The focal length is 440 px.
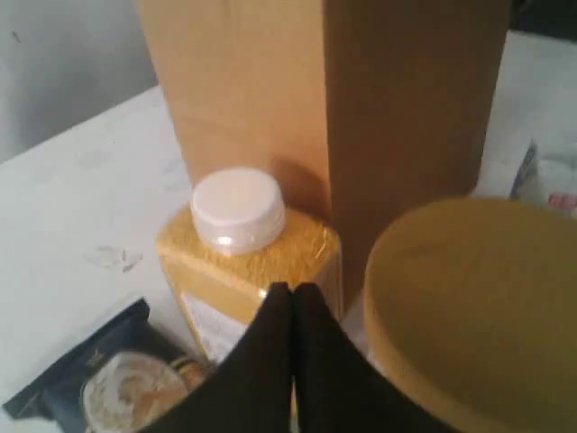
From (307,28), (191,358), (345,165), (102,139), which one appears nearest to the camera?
(307,28)

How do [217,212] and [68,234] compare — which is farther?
[68,234]

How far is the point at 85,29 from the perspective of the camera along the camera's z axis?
22.70 inches

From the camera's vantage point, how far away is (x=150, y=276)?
0.343 meters

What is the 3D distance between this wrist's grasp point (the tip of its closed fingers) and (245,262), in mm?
78

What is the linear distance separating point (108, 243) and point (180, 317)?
11.3cm

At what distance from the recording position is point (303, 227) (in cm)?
20.9

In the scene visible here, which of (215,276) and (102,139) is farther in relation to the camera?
(102,139)

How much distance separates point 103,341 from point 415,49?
248mm

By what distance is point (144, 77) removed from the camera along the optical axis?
66.5cm

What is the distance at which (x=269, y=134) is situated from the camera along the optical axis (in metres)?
0.230

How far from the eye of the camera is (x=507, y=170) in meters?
0.413

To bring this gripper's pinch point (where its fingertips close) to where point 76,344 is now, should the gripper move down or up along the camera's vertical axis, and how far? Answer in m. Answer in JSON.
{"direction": "down", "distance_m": 0.064}

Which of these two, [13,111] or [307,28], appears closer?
[307,28]

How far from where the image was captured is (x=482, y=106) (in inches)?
13.95

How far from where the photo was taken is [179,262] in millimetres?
206

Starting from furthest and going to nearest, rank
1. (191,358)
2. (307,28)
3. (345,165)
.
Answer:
1. (191,358)
2. (345,165)
3. (307,28)

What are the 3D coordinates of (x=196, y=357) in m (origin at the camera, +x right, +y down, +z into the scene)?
(-0.056, 0.100, 0.278)

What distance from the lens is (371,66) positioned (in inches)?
8.18

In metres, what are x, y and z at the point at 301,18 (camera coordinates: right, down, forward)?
(0.006, -0.070, 0.177)

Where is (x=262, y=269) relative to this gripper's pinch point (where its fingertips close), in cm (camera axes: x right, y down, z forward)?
(-1.2, -0.1, 7.2)

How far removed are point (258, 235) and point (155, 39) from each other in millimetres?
133

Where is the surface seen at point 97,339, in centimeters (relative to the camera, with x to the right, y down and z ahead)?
(-11.8, 8.9, 27.9)

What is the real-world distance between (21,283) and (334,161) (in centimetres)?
28.9

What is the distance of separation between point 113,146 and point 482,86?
36.7 centimetres

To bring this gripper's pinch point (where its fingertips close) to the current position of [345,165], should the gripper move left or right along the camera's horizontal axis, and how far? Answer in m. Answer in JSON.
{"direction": "right", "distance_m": 0.028}

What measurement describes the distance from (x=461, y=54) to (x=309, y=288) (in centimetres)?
22.7
